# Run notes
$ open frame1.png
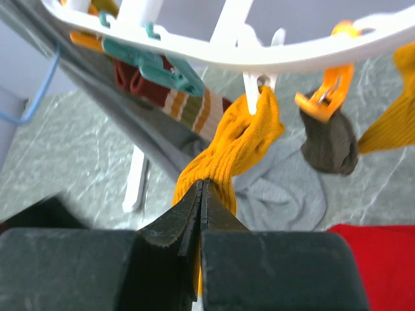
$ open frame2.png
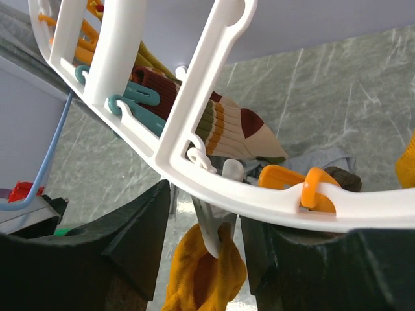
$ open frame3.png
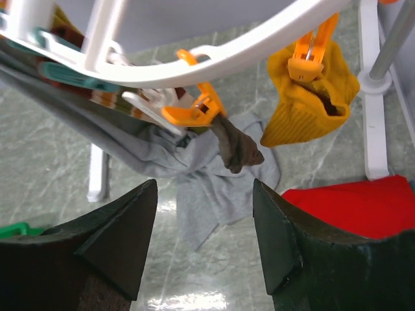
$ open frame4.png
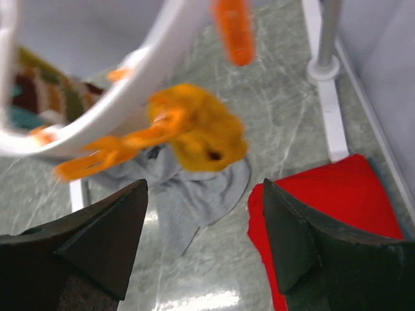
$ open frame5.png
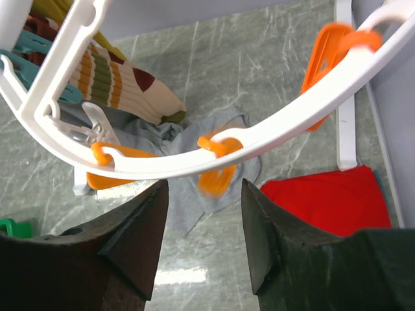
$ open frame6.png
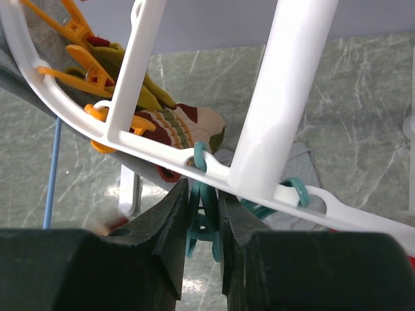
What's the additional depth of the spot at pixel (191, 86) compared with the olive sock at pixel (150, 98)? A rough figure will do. 13 inches
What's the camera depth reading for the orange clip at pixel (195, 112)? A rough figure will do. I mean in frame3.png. 7 inches
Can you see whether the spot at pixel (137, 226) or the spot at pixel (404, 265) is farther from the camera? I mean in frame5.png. The spot at pixel (137, 226)
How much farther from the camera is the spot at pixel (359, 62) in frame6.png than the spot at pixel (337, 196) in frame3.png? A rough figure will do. 5 inches
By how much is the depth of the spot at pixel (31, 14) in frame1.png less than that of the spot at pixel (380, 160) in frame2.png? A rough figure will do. 7 inches
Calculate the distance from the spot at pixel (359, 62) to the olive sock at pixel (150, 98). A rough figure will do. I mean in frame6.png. 19 inches
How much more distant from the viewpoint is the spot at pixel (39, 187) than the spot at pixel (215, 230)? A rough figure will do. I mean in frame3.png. 5 inches
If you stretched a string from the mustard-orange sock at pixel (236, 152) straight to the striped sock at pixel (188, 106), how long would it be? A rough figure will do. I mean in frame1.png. 7 inches
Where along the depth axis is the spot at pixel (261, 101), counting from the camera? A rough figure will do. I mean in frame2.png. 22 inches
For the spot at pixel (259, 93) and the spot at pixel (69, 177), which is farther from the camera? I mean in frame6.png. The spot at pixel (69, 177)
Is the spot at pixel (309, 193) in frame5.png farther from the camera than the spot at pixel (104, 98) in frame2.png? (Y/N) Y
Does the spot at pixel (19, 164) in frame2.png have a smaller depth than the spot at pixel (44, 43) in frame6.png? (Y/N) N
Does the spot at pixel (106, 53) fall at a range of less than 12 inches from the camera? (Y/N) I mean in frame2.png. Y
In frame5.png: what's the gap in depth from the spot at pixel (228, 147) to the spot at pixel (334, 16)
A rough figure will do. 18 inches
